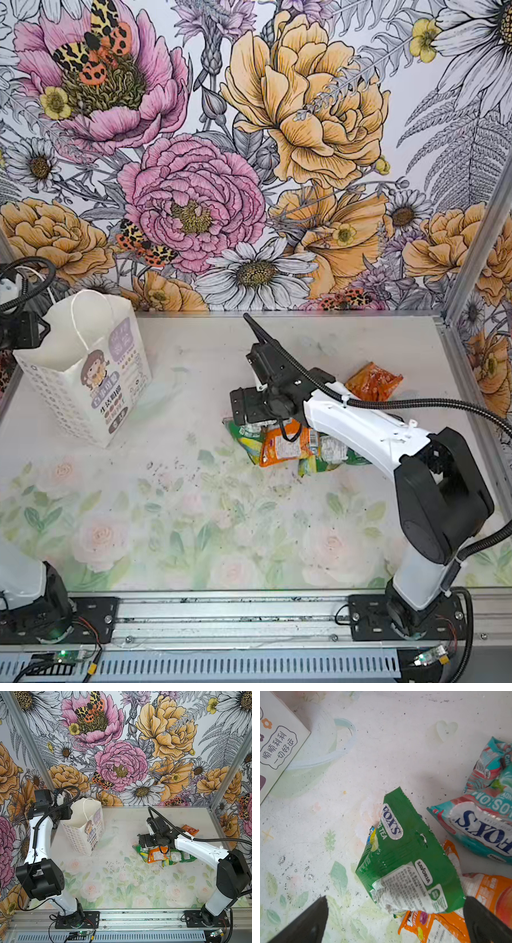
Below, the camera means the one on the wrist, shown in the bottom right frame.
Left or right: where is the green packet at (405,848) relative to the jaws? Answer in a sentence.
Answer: To center on the green packet at (405,848), the arm must translate right.
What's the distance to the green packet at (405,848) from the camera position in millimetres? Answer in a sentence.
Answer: The depth at the green packet at (405,848) is 131 mm.
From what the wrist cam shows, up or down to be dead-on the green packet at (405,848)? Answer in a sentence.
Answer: To face the green packet at (405,848) head-on, the arm should shift in its camera frame up.
